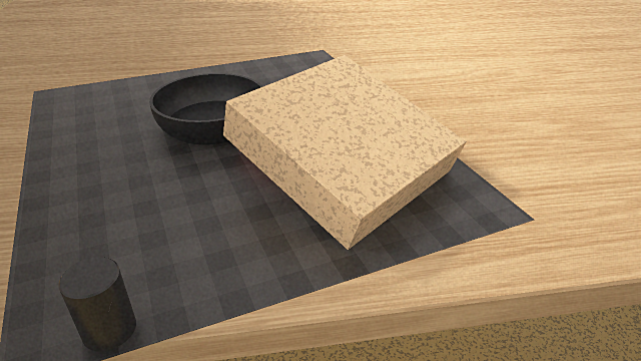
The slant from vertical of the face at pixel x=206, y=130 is 8°.
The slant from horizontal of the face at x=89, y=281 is 0°.
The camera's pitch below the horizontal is 35°.
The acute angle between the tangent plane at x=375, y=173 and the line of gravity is 74°.
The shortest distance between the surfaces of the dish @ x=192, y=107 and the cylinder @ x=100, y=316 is 20.2 centimeters.
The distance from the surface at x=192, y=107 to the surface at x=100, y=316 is 32.5 centimeters.
